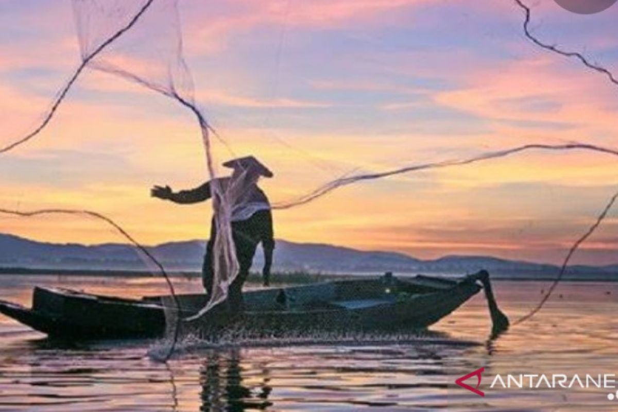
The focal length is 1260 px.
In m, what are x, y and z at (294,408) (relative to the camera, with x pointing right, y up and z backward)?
(-0.15, -2.11, -13.17)

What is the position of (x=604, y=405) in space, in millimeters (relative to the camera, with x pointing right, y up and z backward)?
(3240, -2180, -13828)

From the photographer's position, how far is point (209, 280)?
21.0 meters

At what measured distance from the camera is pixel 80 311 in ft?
71.2

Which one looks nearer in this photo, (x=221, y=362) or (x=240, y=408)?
(x=240, y=408)

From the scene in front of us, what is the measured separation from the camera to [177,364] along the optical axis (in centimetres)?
1755

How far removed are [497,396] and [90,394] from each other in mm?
4592

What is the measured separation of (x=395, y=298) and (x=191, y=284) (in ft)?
165

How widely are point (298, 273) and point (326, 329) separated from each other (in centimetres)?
3169

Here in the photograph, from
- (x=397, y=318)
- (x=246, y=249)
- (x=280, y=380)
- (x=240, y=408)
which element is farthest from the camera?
(x=397, y=318)

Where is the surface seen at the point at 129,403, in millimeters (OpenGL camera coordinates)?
(-1905, -2091, -13367)

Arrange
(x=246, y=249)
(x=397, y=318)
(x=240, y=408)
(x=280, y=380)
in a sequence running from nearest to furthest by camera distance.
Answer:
(x=240, y=408) → (x=280, y=380) → (x=246, y=249) → (x=397, y=318)

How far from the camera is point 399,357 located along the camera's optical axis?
19328 mm

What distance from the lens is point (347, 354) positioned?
1964 centimetres

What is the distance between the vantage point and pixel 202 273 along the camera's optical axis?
21.0 m

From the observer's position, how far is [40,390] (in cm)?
1448

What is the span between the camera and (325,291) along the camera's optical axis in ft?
87.5

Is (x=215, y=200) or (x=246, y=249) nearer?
(x=215, y=200)

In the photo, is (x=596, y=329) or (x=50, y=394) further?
(x=596, y=329)

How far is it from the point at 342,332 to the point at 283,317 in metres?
1.55

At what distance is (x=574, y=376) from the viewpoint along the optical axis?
16953 millimetres

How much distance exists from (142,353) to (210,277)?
219cm

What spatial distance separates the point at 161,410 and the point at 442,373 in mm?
5207
